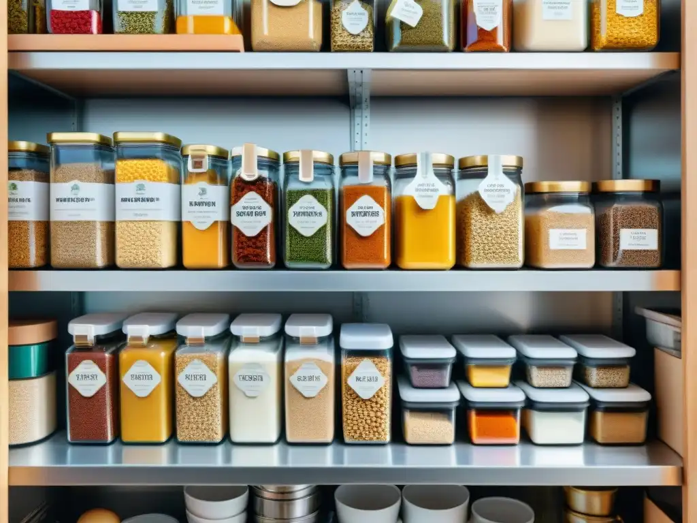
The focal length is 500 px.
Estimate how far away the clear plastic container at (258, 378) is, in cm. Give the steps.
Edges: (255, 312), (255, 444)
Actual size ≈ 27.2 cm
Size in the image = 444 − 312 = 132 px
Depth = focal length × actual size / size in the image = 500 × 27.2 / 132 = 103.0 cm
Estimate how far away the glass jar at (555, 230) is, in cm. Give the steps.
Edges: (559, 181), (559, 269)
Actual size ≈ 18.4 cm
Size in the image = 269 − 181 = 88 px
Depth = focal length × actual size / size in the image = 500 × 18.4 / 88 = 104.5 cm
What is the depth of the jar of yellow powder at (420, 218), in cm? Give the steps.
Edges: (425, 151), (424, 270)
Actual size ≈ 24.1 cm
Size in the image = √((425 − 424)² + (270 − 151)²) = 119 px
Depth = focal length × actual size / size in the image = 500 × 24.1 / 119 = 101.3 cm
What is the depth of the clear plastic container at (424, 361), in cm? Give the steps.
Edges: (400, 353), (456, 353)
Actual size ≈ 12.2 cm
Size in the image = 456 − 400 = 56 px
Depth = focal length × actual size / size in the image = 500 × 12.2 / 56 = 108.9 cm
